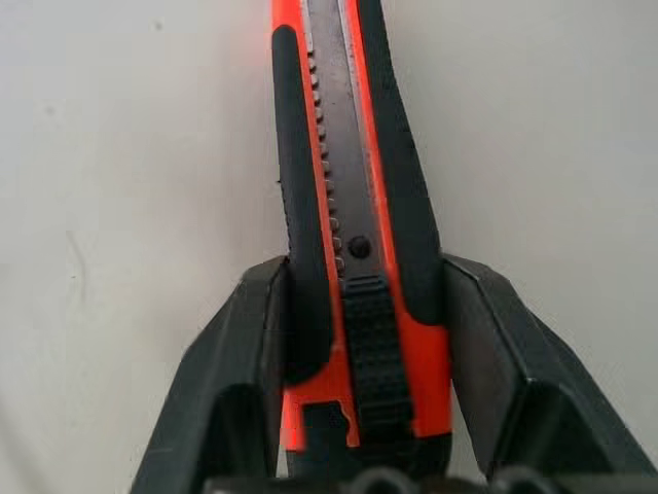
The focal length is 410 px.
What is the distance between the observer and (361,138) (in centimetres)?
9.5

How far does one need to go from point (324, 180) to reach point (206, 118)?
40 millimetres

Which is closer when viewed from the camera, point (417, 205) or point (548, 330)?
point (548, 330)

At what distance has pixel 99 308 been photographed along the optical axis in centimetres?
10.5

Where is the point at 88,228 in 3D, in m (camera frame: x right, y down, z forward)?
(-0.065, -0.005, 0.109)

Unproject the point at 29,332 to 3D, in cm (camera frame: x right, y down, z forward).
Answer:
(-7.9, 2.2, 10.5)

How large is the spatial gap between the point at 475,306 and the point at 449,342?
15 mm

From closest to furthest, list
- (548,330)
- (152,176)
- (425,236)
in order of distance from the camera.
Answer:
(548,330), (425,236), (152,176)

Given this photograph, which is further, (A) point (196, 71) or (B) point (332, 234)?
(A) point (196, 71)

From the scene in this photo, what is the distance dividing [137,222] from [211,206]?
22 mm

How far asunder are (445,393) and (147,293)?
3.00 inches

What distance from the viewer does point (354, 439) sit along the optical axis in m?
0.079

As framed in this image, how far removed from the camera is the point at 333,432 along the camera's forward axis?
80mm

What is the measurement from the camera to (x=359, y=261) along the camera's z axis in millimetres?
87

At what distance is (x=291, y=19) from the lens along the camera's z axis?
0.334ft

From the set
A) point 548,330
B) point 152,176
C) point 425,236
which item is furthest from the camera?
point 152,176

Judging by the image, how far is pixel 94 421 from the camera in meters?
0.100

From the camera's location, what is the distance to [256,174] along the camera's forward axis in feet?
0.331

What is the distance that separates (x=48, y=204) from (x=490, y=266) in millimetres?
117

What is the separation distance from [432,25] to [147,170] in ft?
0.282

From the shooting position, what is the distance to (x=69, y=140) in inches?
4.46

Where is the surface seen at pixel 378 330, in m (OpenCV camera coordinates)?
(0.010, 0.017, 0.082)
